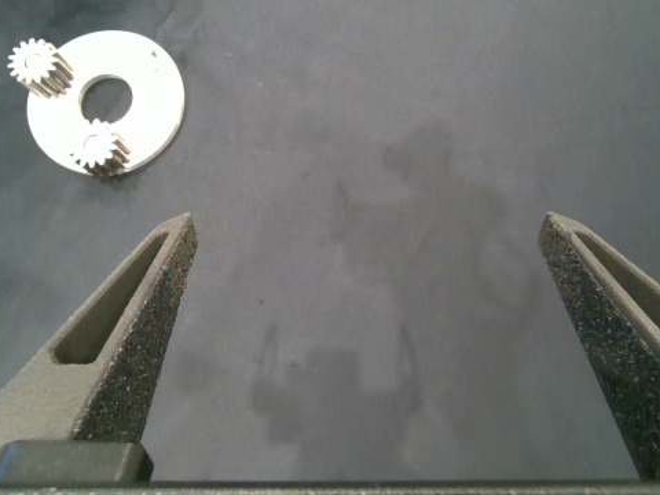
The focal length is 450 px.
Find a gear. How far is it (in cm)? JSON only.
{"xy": [40, 68], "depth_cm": 37.5}
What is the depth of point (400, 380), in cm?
35.6
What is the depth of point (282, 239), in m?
0.377
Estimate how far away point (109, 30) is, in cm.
41.6
